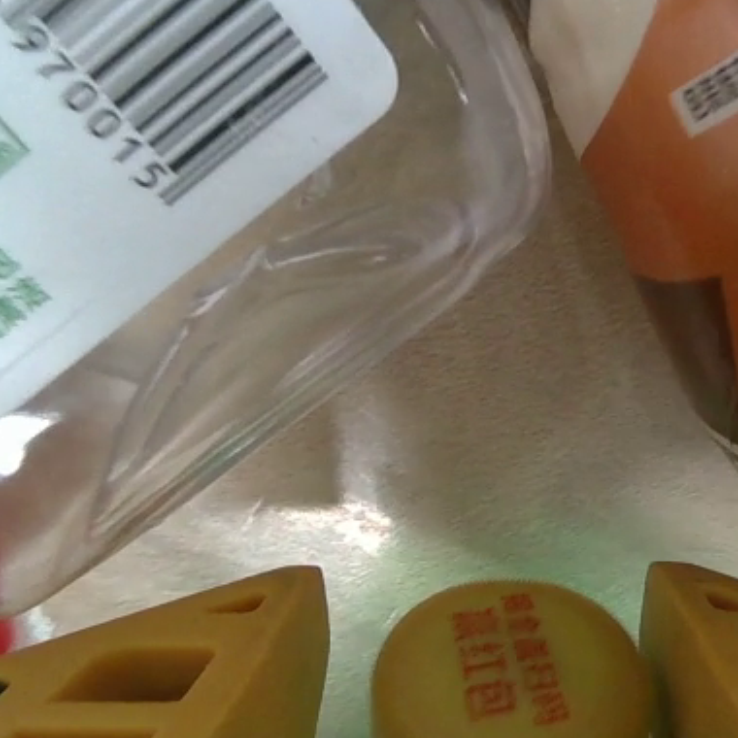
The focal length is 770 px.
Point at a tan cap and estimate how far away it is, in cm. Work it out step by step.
Position in the image: (509, 682)
Edges: (373, 688), (649, 688)
Apparent size = 649 − 373 = 276 px
True size ≈ 2.8 cm
Distance = focal length × true size / apparent size = 770 × 2.8 / 276 = 7.8 cm
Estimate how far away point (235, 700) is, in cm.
6.3
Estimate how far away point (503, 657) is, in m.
0.078
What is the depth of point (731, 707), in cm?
6.3
